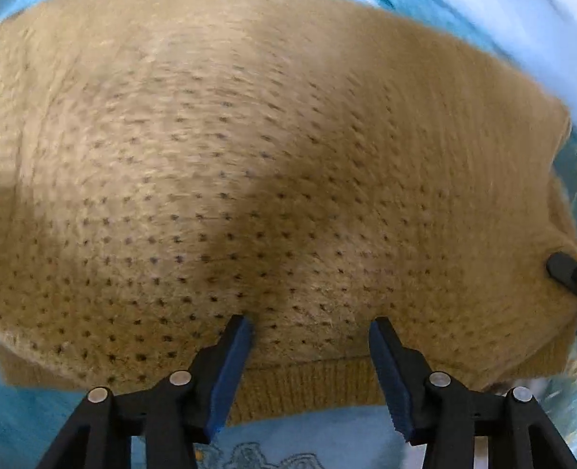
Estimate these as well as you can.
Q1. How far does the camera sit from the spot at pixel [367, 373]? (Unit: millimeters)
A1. 120

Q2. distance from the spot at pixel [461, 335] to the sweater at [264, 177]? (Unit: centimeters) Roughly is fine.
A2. 13

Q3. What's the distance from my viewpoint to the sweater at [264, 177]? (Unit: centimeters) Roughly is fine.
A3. 12

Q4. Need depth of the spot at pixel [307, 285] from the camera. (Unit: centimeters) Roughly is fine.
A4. 12

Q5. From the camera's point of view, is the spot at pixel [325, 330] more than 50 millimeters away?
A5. yes

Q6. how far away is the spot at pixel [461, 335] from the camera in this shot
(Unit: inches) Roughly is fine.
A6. 5

